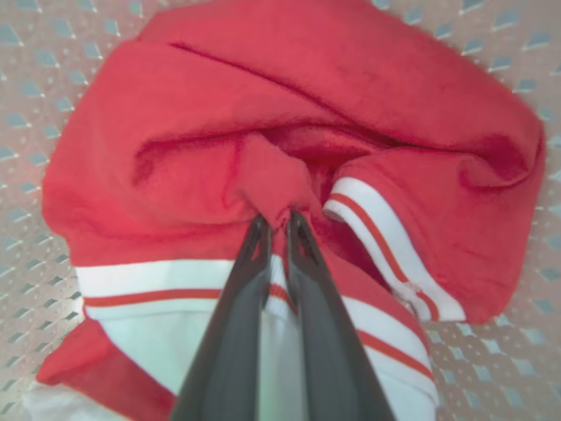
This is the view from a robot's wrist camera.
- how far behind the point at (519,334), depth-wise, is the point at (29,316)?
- 38 mm
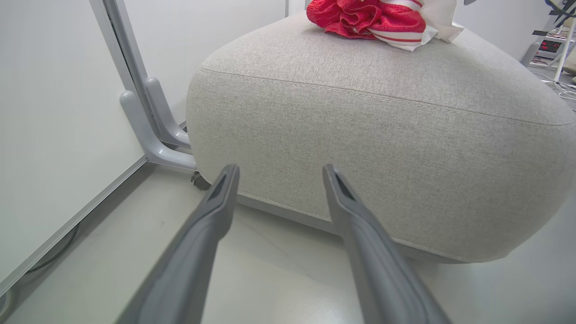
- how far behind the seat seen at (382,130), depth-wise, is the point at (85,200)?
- 188 mm
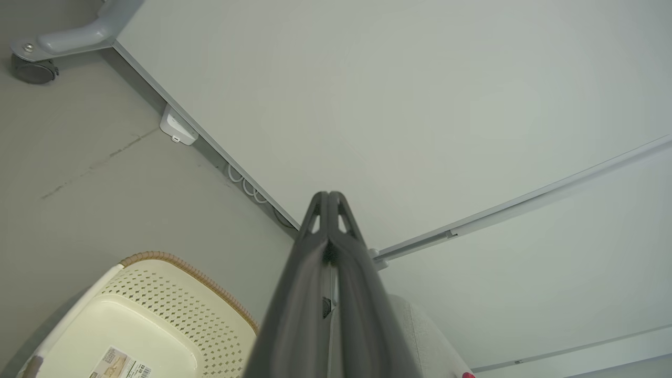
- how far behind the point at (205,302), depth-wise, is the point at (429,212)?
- 384 mm
